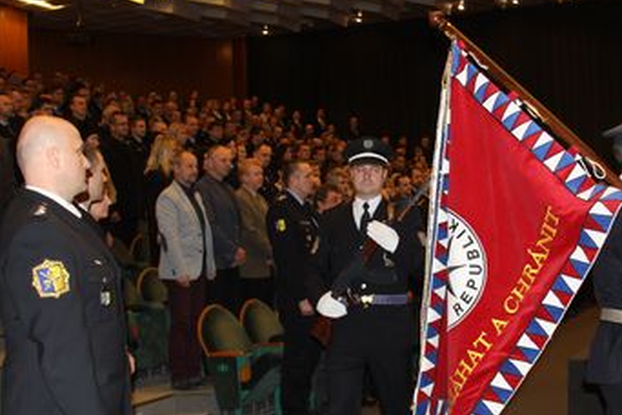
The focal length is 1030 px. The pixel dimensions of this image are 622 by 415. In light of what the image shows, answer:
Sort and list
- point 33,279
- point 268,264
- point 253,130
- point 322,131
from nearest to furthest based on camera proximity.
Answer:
1. point 33,279
2. point 268,264
3. point 253,130
4. point 322,131

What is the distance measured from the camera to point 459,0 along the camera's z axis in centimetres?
1933

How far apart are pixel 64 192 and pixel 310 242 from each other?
415 centimetres

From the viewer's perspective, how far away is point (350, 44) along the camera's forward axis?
22.7 metres

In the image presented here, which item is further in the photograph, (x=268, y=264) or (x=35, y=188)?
(x=268, y=264)

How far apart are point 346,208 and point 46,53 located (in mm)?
16844

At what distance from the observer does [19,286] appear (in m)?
2.53

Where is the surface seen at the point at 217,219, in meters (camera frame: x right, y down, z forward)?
(-0.65, 0.09, 7.27)

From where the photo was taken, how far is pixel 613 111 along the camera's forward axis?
799 inches

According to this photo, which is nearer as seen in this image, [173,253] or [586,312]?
[173,253]

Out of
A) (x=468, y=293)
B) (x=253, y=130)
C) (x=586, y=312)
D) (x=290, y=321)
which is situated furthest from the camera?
(x=253, y=130)

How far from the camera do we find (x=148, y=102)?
1382cm

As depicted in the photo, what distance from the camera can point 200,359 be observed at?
709 centimetres

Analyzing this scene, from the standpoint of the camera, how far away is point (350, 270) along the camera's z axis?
4.58 meters

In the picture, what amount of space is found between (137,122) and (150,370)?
3750 mm

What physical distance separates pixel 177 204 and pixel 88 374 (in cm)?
444

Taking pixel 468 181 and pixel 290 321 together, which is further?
pixel 290 321

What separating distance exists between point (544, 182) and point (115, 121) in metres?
6.85

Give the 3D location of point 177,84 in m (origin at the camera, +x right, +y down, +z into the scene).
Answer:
(-2.88, -2.64, 22.75)

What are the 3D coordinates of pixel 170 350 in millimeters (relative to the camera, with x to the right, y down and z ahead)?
(-946, 962, 6942)

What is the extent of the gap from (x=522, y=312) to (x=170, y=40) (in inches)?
790

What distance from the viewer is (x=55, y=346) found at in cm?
249

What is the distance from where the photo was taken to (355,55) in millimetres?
22723
